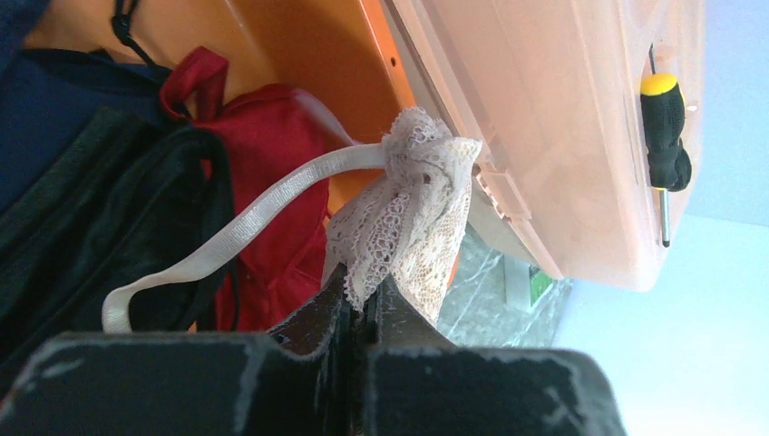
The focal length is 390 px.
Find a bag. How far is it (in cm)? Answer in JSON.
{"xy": [123, 206], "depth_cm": 16.7}
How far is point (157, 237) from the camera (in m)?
0.18
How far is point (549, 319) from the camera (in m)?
0.81
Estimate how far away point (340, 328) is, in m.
0.09
